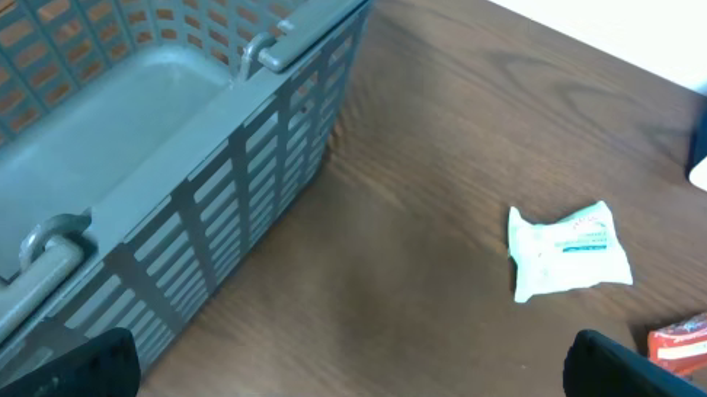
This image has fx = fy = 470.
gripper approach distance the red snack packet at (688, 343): 9 inches
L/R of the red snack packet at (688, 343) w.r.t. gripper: Right
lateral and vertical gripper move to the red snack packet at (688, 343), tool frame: Right 11 inches, down 9 inches
